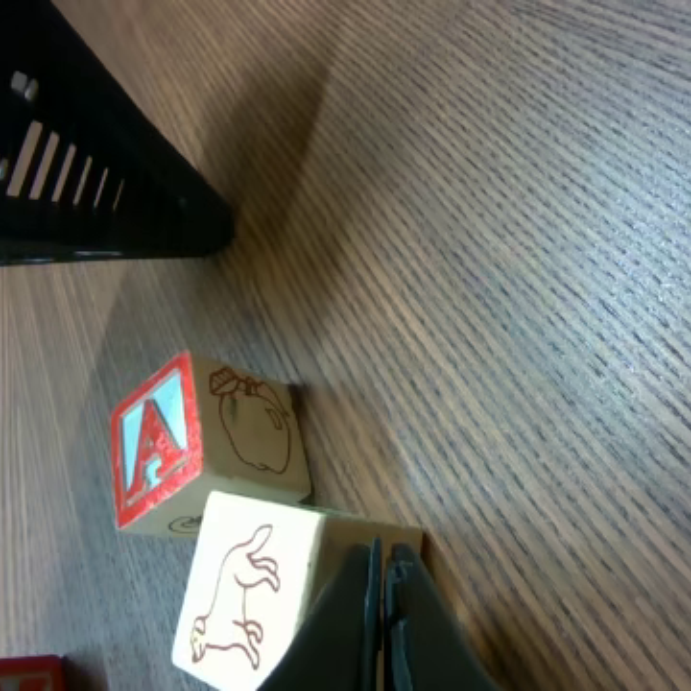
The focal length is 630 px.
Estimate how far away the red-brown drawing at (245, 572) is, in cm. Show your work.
True size: about 1.9 cm
Endpoints: (225, 649), (256, 531)
Size in pixels = sqrt((256 - 225)^2 + (649 - 531)^2) = 122 px
Distance = focal length * true size / size in pixels = 630 * 1.9 / 122 = 9.8 cm
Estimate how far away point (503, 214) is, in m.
0.13
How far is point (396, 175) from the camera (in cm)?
15.1
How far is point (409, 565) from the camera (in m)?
0.08
